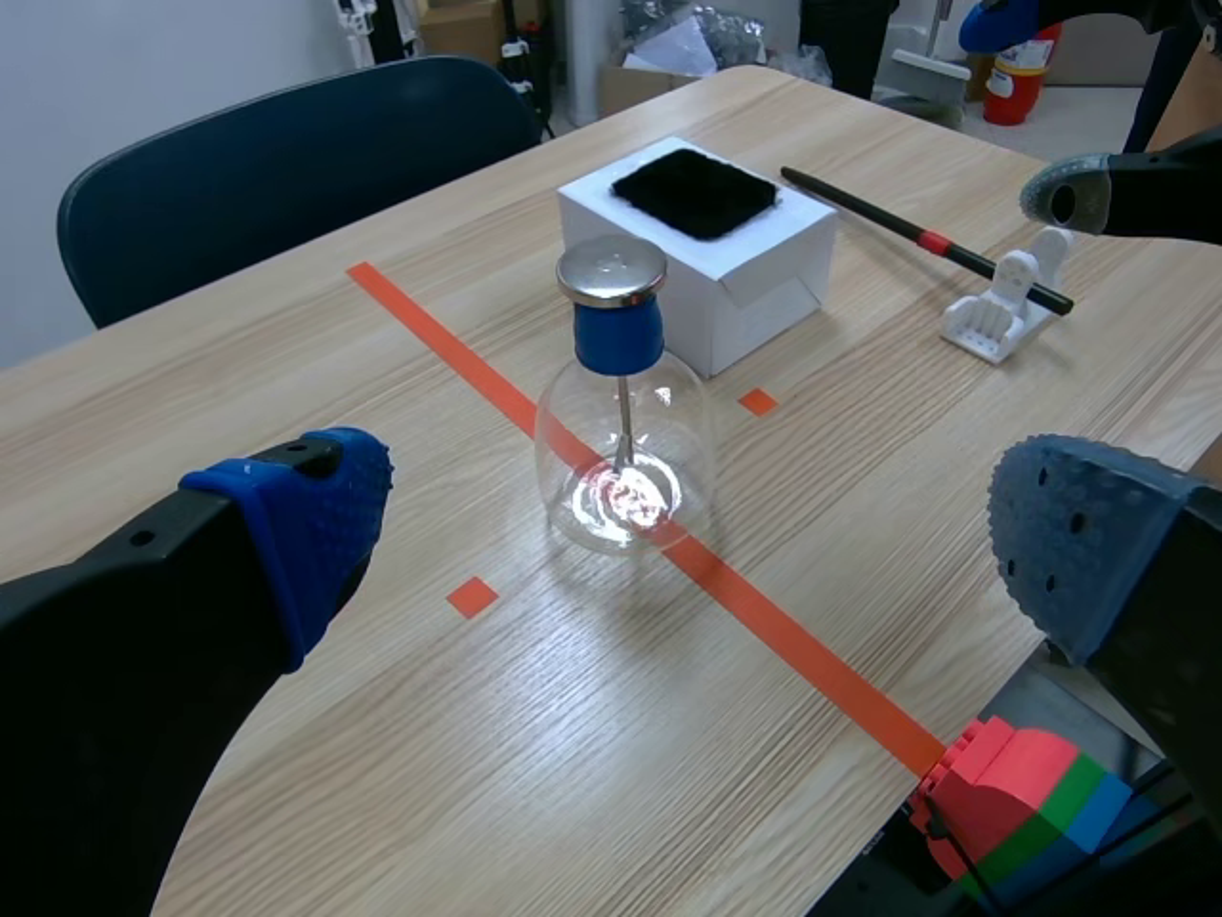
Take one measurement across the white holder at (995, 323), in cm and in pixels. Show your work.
True size ≈ 9.3 cm
Edges: (962, 349), (1069, 250)
Size in the image = sqrt((1069 - 962)^2 + (349 - 250)^2) = 146 px
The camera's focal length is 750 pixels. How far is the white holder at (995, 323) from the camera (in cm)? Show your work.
Depth = focal length * true size / size in the image = 750 * 9.3 / 146 = 47.8 cm
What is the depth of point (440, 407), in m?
0.488
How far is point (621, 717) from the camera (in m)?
0.344
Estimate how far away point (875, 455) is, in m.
0.447
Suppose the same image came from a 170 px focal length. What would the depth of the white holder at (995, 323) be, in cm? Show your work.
Depth = focal length * true size / size in the image = 170 * 9.3 / 146 = 10.8 cm
